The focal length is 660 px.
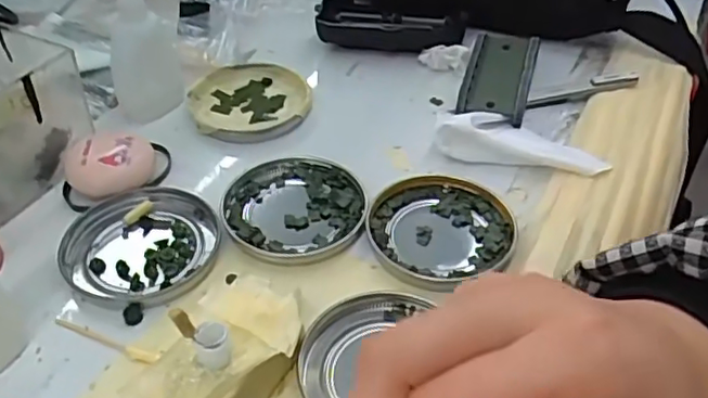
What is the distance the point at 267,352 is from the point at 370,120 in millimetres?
246

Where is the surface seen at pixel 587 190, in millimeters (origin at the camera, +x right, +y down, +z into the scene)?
(134, -5, 377)

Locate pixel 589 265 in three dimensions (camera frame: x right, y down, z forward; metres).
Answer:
(0.090, 0.025, 0.250)

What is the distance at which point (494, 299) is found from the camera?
0.17m

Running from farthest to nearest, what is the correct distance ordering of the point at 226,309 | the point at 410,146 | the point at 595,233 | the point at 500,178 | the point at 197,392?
the point at 410,146, the point at 500,178, the point at 595,233, the point at 226,309, the point at 197,392

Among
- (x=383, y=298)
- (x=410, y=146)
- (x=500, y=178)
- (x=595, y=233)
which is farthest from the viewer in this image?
(x=410, y=146)

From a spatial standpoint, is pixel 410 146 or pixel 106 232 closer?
pixel 106 232

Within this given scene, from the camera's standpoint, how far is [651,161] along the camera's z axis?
39.7cm

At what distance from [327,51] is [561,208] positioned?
0.23 meters

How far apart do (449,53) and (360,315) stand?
237 millimetres

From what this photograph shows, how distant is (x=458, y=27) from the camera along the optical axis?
50.8 centimetres

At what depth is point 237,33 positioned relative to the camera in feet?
1.65

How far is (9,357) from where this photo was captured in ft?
0.97

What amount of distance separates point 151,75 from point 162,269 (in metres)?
0.15

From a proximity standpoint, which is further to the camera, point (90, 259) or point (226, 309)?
point (90, 259)

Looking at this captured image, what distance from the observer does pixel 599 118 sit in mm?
424

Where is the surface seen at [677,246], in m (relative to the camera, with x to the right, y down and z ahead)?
(0.112, 0.017, 0.227)

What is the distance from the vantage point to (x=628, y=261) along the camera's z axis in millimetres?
239

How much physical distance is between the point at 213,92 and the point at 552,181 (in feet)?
0.77

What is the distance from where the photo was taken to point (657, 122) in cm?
42.7

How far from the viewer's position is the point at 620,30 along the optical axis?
499 millimetres

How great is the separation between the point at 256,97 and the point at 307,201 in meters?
0.11

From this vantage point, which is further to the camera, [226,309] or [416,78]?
[416,78]
